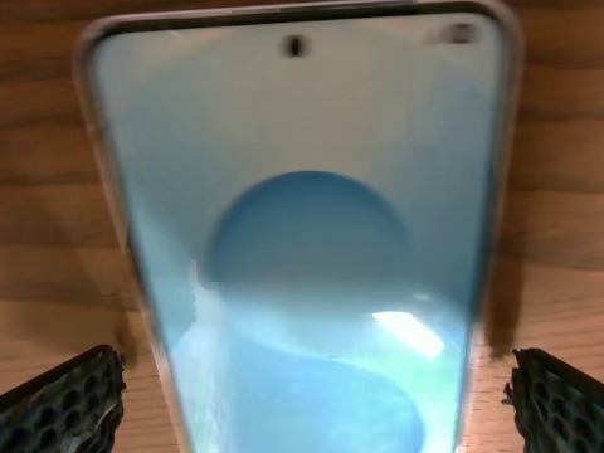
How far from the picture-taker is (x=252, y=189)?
81 millimetres

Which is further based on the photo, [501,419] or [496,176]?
[501,419]

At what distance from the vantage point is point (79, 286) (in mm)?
92

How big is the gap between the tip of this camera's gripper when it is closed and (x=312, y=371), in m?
0.003

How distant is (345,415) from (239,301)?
0.043m

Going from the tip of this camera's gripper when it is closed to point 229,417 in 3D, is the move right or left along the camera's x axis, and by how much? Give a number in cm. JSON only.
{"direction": "left", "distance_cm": 2.1}

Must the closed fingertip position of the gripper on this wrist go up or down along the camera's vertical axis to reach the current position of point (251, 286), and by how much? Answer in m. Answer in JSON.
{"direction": "up", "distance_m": 0.021}

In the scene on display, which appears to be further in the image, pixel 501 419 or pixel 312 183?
pixel 501 419

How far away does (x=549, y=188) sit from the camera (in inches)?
3.22

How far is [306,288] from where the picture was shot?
0.291ft

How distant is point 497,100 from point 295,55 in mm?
38

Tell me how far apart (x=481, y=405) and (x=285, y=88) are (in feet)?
0.310

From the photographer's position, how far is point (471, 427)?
0.110 m

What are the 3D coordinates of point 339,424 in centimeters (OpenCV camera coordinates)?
(1.0, 5.1, 10.5)

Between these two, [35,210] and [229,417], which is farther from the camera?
[229,417]

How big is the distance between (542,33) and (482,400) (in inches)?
3.46

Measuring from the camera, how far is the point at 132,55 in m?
0.072

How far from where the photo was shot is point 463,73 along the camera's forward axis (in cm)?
7.3

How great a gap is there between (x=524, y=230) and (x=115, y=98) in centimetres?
8.6

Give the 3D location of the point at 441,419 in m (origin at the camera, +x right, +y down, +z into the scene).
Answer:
(0.037, 0.052, 0.107)

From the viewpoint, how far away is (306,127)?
0.076m

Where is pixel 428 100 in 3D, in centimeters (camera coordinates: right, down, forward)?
(2.3, -2.3, 7.5)

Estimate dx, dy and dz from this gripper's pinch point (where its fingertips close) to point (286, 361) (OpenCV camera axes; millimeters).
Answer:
(-6, -2, 2)

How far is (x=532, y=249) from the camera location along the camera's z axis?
88 mm

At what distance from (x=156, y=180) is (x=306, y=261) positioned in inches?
1.34
